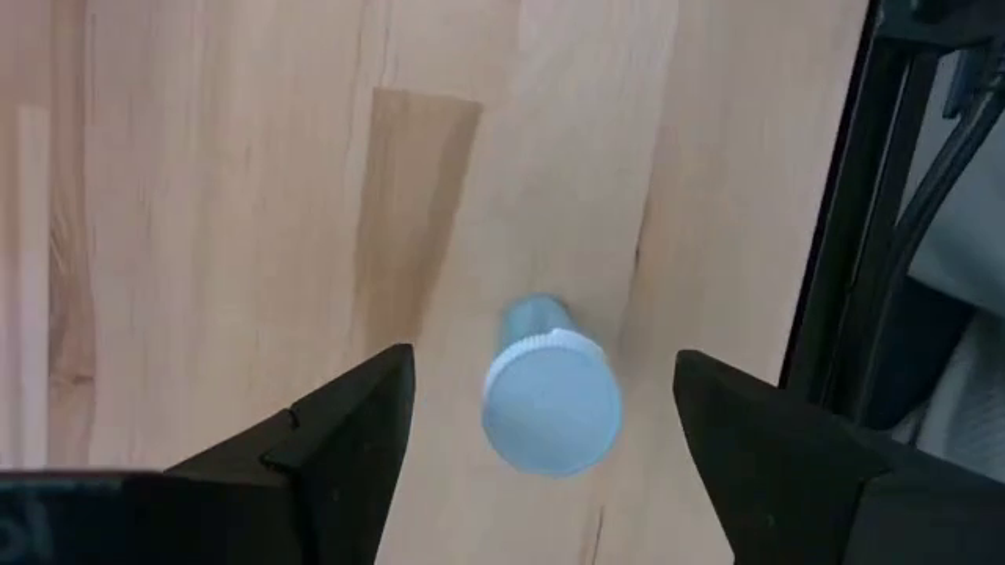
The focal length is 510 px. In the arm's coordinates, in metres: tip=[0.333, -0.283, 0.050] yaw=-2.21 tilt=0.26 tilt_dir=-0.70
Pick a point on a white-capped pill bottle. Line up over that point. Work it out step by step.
White-capped pill bottle: at (548, 404)
Going straight down, the gripper lands at: (553, 374)
Offset right in the image ~ -0.002 m
Offset up in the image ~ -0.004 m
Image right, in the arm's axes = (cos(yaw), sin(yaw)) = (cos(-2.21), sin(-2.21)) = (-0.597, -0.803)
Image up, in the arm's axes = (-sin(yaw), cos(yaw)) = (0.803, -0.597)
Move = offset right * image right + offset up * image up = -0.002 * (-0.597, -0.803) + (-0.004) * (0.803, -0.597) = (-0.002, 0.004) m
Target = tip + move = (0.333, -0.283) + (-0.002, 0.004) = (0.331, -0.279) m
Length of the move = sqrt((-0.002)**2 + 0.004**2) = 0.004 m
Lined up before moving (within 0.02 m)? 0.004 < 0.02, so yes
